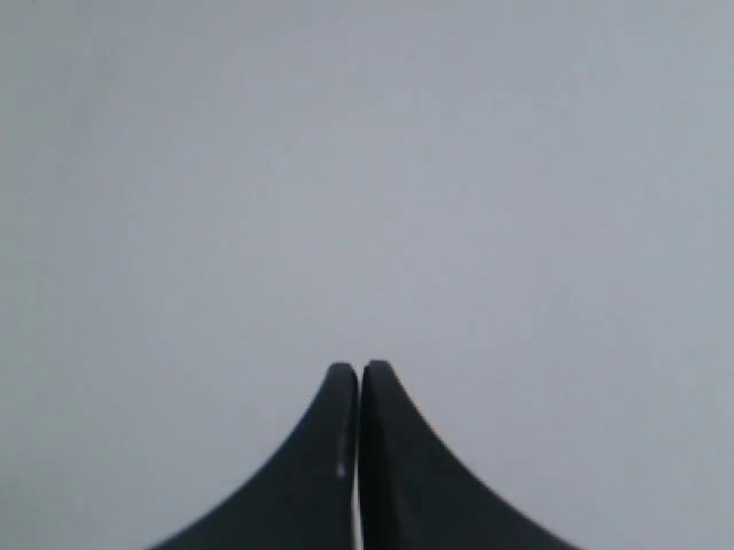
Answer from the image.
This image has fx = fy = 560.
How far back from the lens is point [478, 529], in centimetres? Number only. 6.3
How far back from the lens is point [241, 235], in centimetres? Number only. 37.6
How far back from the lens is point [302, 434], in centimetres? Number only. 8.6
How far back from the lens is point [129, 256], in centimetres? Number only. 37.8
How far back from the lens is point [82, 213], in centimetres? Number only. 38.3
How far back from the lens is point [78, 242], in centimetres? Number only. 38.0
